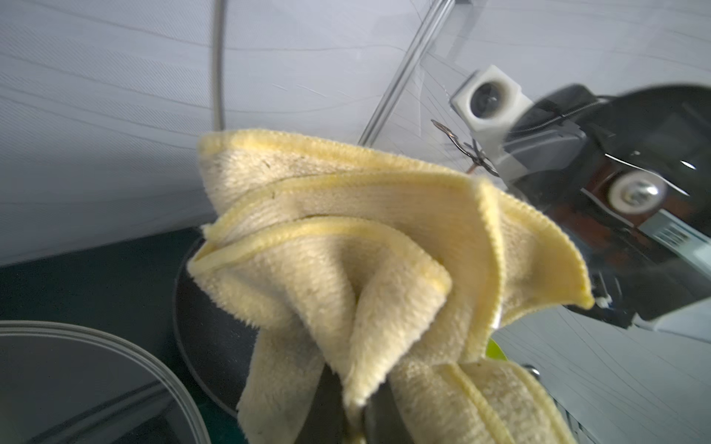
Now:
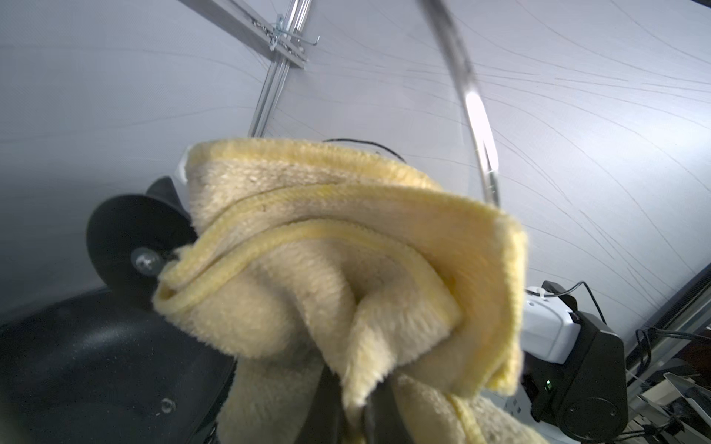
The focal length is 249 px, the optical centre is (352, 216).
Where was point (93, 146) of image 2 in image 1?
[282, 67]
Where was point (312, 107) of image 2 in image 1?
[472, 51]
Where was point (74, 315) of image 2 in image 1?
hidden
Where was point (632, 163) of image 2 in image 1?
out of view
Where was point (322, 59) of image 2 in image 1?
out of view
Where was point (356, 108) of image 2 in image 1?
[535, 51]
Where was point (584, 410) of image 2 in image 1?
moved
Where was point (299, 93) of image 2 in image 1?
[457, 34]
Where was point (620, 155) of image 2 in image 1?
out of view
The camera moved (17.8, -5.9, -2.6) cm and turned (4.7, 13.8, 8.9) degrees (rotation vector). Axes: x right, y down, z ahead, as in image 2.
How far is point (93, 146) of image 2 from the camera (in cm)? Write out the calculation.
Same point in image 1: (282, 67)
Lens distortion: small, but non-square pixels can throw off triangulation
Depth ≈ 39.3 cm
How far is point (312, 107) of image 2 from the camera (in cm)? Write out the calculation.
Same point in image 1: (472, 51)
Lens distortion: small, but non-square pixels can throw off triangulation
Depth ≈ 65.0 cm
